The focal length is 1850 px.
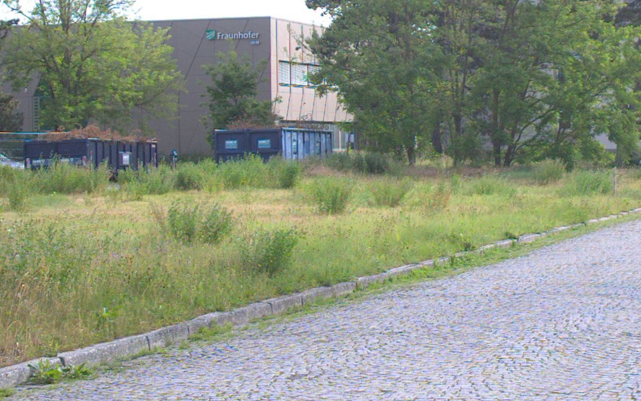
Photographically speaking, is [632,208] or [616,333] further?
[632,208]

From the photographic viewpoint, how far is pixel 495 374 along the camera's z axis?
12470mm

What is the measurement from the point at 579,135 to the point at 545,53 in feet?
11.8

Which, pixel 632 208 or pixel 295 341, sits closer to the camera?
pixel 295 341

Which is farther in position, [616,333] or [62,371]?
[616,333]

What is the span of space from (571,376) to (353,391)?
1574mm

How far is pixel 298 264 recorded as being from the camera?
1944 centimetres

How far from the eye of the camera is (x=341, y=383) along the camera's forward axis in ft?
39.6

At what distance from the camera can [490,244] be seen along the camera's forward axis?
1022 inches

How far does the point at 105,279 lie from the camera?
1630 cm

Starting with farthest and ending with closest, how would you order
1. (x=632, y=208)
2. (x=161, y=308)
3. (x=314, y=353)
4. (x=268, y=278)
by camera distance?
(x=632, y=208) → (x=268, y=278) → (x=161, y=308) → (x=314, y=353)

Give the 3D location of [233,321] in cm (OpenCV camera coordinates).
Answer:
(-77, 106, 1633)

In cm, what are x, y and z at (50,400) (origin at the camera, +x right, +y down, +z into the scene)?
(-171, 126, 1173)

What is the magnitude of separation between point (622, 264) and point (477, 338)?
27.9 feet

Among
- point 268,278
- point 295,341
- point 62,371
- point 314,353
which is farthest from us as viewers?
point 268,278

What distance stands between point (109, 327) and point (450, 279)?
8264 millimetres

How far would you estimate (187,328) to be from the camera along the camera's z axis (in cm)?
1573

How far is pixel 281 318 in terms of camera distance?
17.5 m

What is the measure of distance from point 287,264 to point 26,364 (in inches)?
259

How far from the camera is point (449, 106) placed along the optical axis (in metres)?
65.2

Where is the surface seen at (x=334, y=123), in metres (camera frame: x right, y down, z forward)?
(0.50, -2.71, 66.05)

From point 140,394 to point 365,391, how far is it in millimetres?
1440

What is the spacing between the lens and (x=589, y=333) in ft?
48.1
